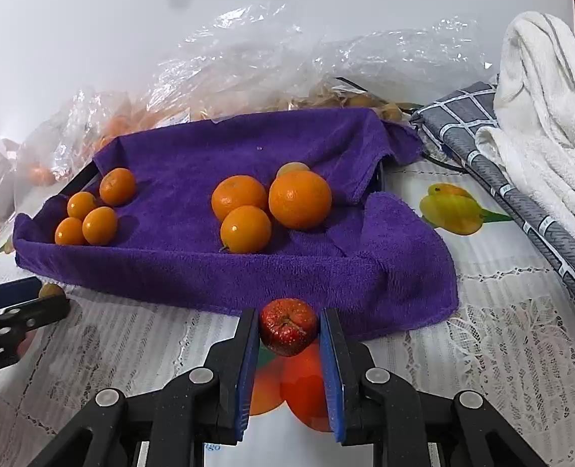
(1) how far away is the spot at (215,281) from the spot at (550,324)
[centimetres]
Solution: The straight-line distance between the spot at (550,324) and the spot at (215,281) is 19.5 centimetres.
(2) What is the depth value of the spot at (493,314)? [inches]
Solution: The estimated depth of the spot at (493,314) from the camera is 5.6 inches.
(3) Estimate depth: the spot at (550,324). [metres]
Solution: The spot at (550,324) is at a depth of 0.124 metres.
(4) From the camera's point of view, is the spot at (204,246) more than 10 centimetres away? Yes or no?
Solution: yes
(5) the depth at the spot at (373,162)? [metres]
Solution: The range from the camera to the spot at (373,162) is 0.211 metres.
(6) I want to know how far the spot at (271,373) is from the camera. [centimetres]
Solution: The range from the camera to the spot at (271,373) is 14.3 centimetres.
